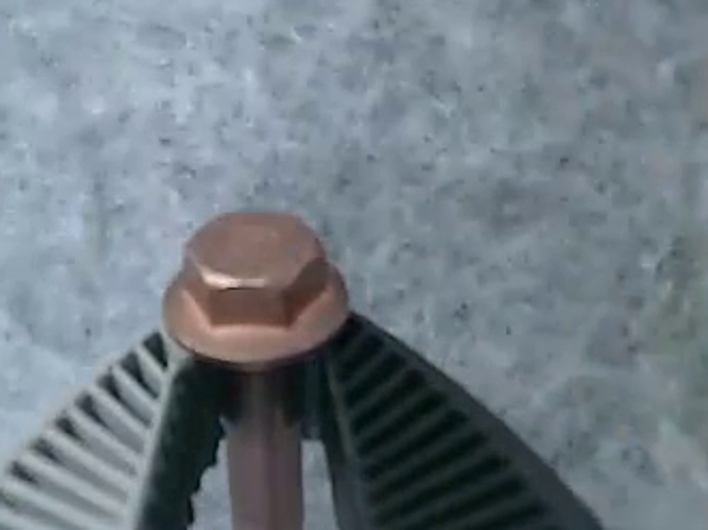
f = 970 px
Depth to the copper hex-headed bolt at (260, 438), please.
[1] 25.3 centimetres [2] 5.6 centimetres [3] 2.7 centimetres [4] 11.9 centimetres
Answer: [4]
Depth to point (702, 524), please.
[1] 28.6 centimetres [2] 15.9 centimetres [3] 51.3 centimetres
Answer: [2]
Depth to point (322, 84), please.
[1] 16.3 centimetres [2] 48.5 centimetres [3] 28.1 centimetres
Answer: [1]
Depth to point (177, 528), please.
[1] 9.7 centimetres [2] 1.5 centimetres [3] 5.2 centimetres [4] 2.8 centimetres
Answer: [1]
Depth to point (462, 65), please.
[1] 52.3 centimetres [2] 29.4 centimetres [3] 16.6 centimetres
Answer: [3]
Depth to point (515, 125), please.
[1] 8.9 centimetres [2] 16.5 centimetres
Answer: [2]
Point (247, 473) or point (629, 425): which one is farther away from the camera?
[1] point (629, 425) [2] point (247, 473)
Answer: [1]
What's the spatial distance between point (702, 524) and the copper hex-headed bolt at (260, 438)?
[1] 8.1 centimetres [2] 5.5 centimetres
Answer: [1]
